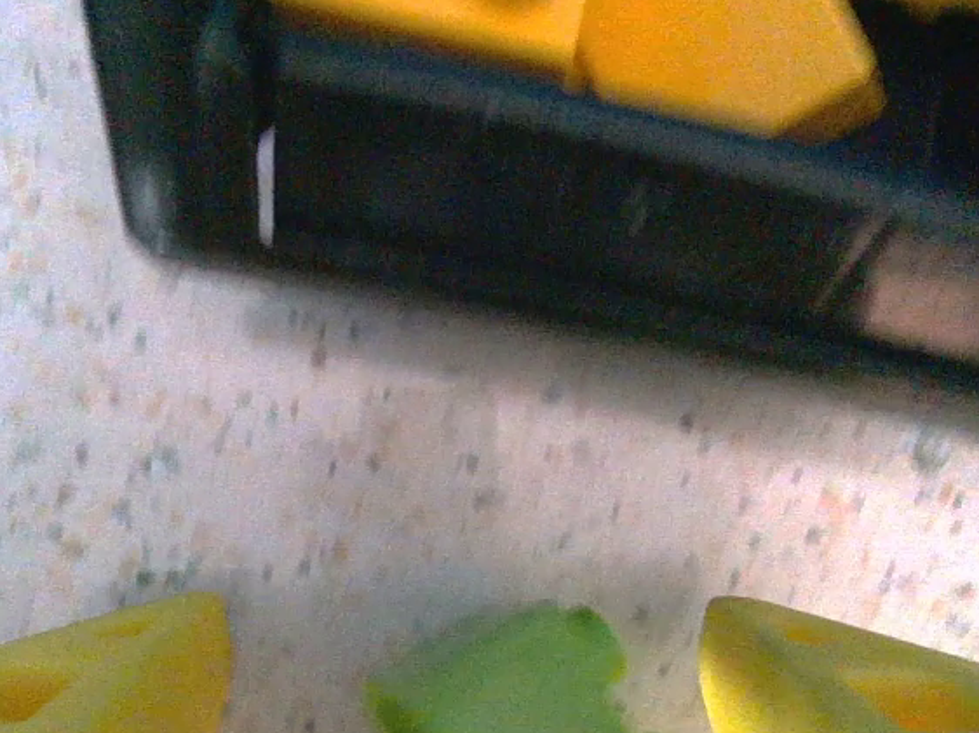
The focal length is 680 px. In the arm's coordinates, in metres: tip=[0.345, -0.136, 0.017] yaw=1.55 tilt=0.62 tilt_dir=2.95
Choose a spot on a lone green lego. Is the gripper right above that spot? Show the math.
Lone green lego: at (506, 716)
Going straight down, the gripper lands at: (462, 631)
Error right in the picture: about 0.004 m
Error up in the picture: about -0.007 m
Picture right, in the arm's axes = (cos(yaw), sin(yaw)) = (cos(1.55), sin(1.55)) = (0.021, 1.000)
Picture up, in the arm's axes = (-sin(yaw), cos(yaw)) = (-1.000, 0.021)
Move = error right * picture right + error up * picture up = 0.004 * (0.021, 1.000) + (-0.007) * (-1.000, 0.021) = (0.007, 0.004) m
New position = tip + move = (0.345, -0.136) + (0.007, 0.004) = (0.352, -0.132) m
Length of the move = sqrt(0.007^2 + 0.004^2) = 0.008 m
Lined up (within 0.02 m)? 0.008 < 0.02, so yes
